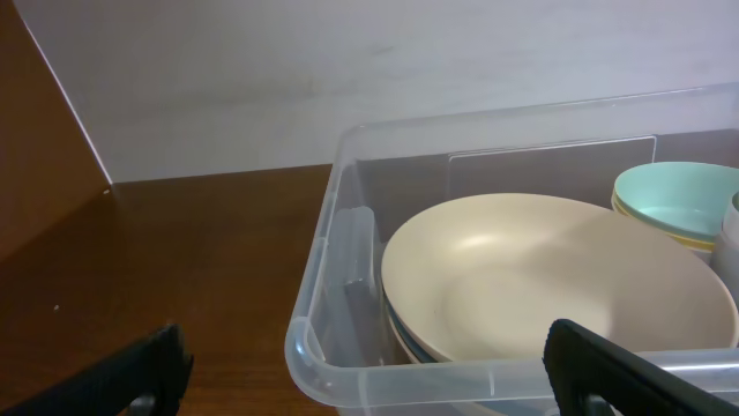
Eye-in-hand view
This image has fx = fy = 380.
<question>Check the distance from my fingertips to the cream plate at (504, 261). Reply in plain English.</question>
<answer>Close to 25.5cm.</answer>
<question>On which side, left or right, of the fingers is the container at (555, 149)? Reply in plain English.</question>
<answer>Looks like right.</answer>
<question>Can you tell how far the container at (555, 149) is from the camera? Reply in plain English.</question>
<answer>The camera is 35.2cm from the container at (555, 149).</answer>
